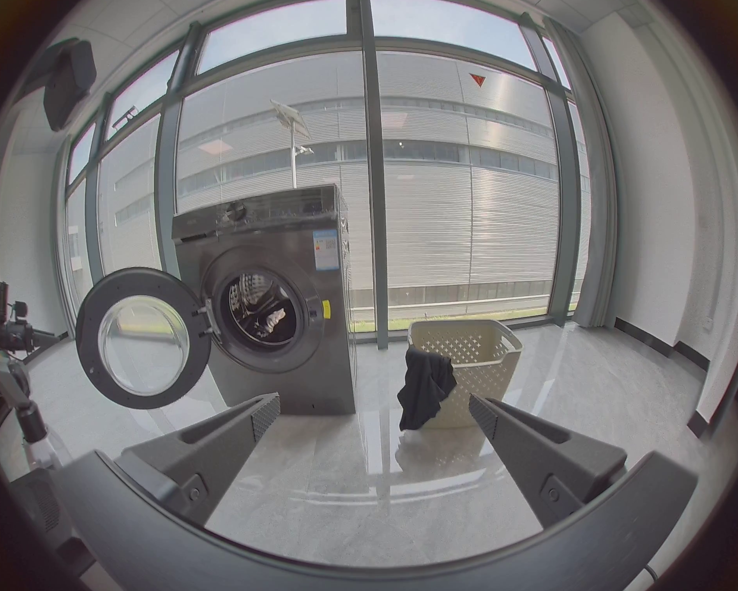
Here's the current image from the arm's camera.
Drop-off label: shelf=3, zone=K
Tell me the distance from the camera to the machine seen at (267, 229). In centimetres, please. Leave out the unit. 52
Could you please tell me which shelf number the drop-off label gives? Shelf 3
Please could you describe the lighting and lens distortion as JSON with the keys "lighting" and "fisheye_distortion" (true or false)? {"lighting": "daylight", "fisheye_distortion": true}
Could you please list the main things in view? Washing machine, basket, dark cloth, windows, curtain, gripper
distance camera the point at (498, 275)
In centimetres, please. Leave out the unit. 127
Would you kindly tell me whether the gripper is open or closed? The gripper is open.
